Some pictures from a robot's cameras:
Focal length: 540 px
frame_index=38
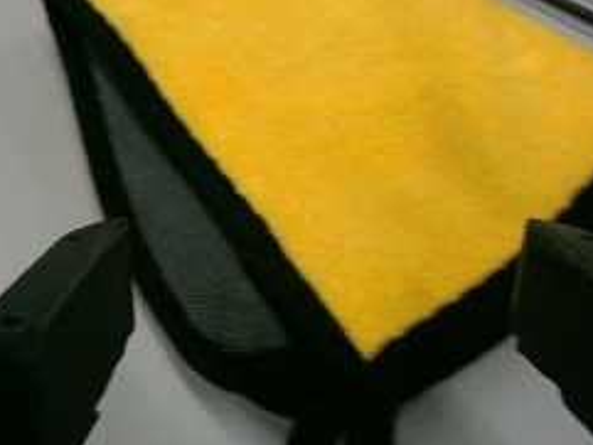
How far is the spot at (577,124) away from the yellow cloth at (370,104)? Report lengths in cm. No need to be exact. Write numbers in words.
six centimetres
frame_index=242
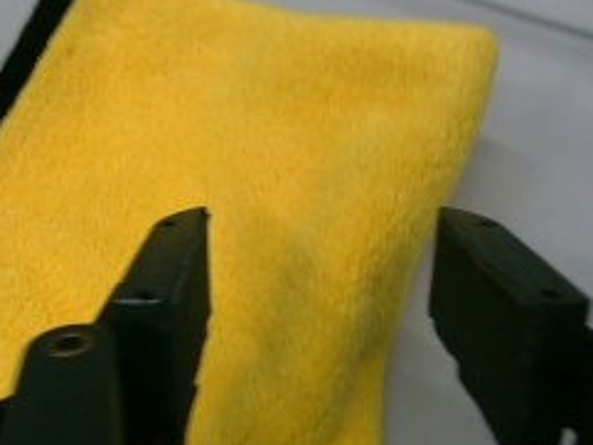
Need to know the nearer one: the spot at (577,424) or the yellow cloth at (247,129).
the spot at (577,424)
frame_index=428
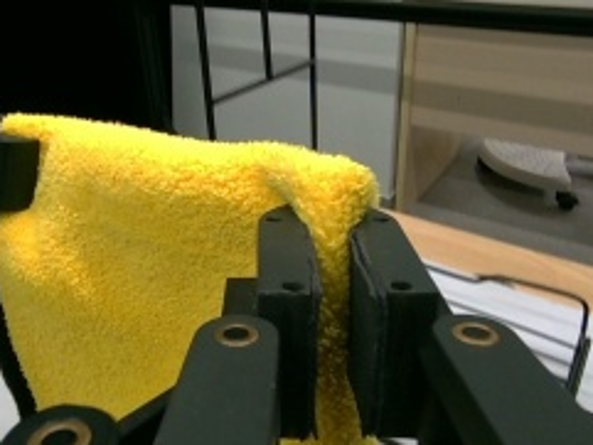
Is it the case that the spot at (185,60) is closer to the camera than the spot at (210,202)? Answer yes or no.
no
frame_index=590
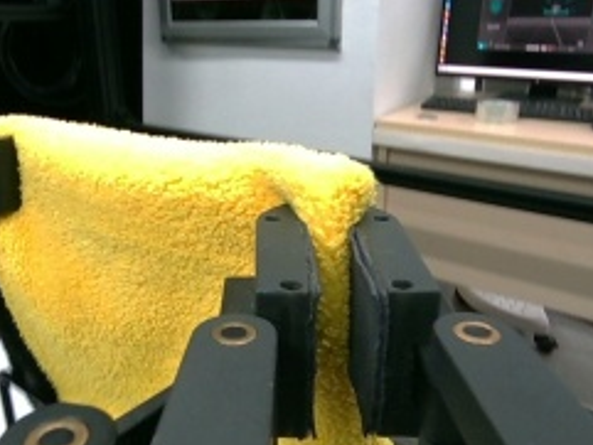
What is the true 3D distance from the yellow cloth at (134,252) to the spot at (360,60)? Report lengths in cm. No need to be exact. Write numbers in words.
one hundred thirty centimetres
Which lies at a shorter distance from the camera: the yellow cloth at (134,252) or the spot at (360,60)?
the yellow cloth at (134,252)
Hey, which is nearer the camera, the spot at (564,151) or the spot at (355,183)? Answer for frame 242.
the spot at (355,183)
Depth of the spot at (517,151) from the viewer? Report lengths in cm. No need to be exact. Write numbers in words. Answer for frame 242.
seventeen centimetres
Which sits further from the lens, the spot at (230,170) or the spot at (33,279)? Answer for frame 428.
the spot at (33,279)
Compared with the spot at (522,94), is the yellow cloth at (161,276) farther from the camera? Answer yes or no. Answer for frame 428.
no
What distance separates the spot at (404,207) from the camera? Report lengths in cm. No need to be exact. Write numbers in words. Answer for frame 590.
one hundred forty-six centimetres
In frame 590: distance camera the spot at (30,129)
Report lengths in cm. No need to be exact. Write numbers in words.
sixteen centimetres
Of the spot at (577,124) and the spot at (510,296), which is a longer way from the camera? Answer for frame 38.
the spot at (577,124)
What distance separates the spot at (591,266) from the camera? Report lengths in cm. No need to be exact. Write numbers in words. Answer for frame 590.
one hundred twenty-four centimetres
